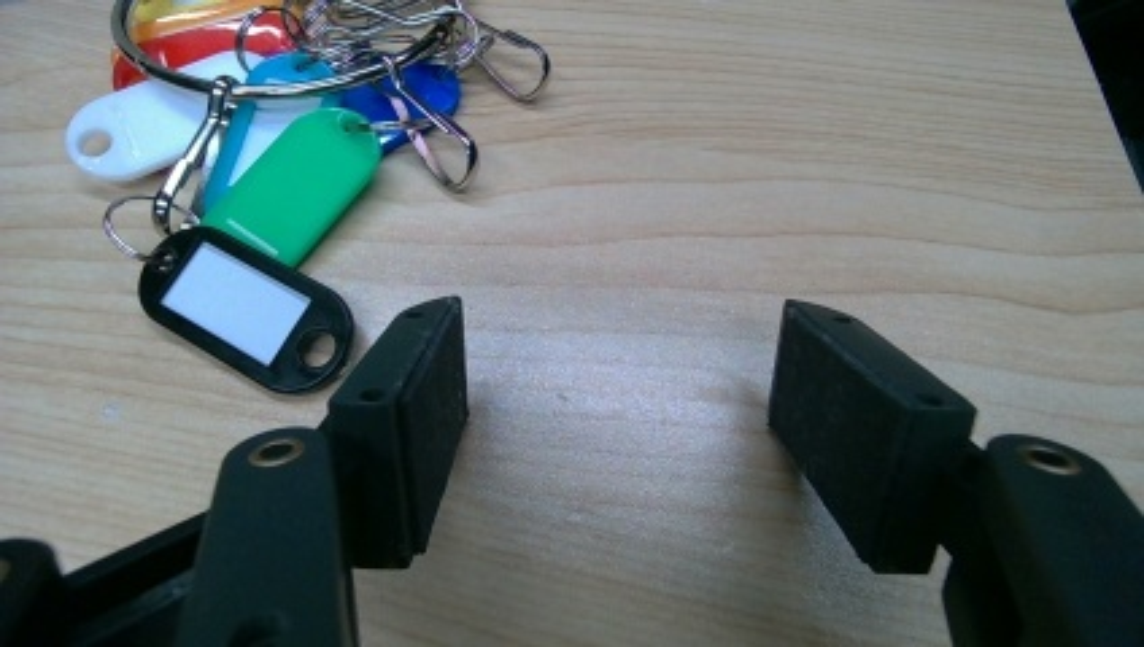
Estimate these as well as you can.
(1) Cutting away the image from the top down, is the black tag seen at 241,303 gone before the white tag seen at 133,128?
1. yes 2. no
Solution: 2. no
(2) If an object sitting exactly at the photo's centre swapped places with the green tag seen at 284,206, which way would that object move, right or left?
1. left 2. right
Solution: 1. left
